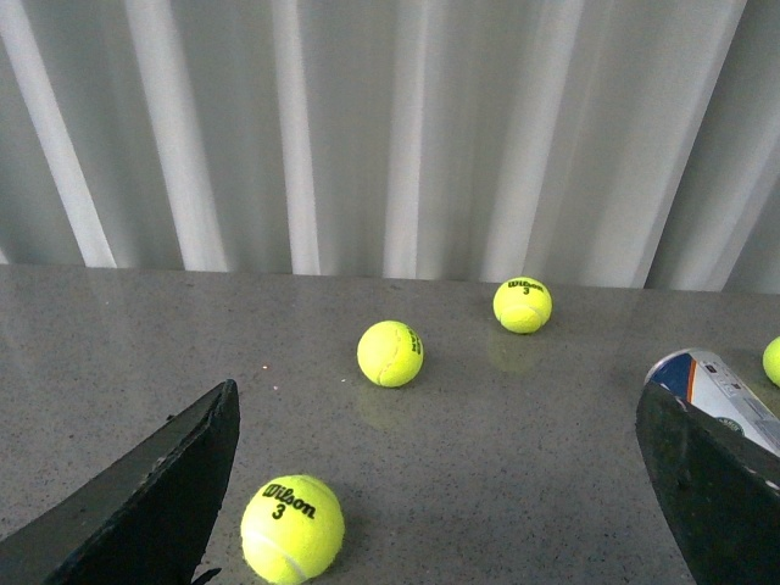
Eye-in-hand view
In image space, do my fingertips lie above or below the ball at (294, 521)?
Above
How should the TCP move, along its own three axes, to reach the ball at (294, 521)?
Left: 6.9 centimeters, down: 20.5 centimeters, forward: 11.8 centimeters
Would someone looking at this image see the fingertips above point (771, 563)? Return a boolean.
True
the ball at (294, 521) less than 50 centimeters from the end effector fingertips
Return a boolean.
True
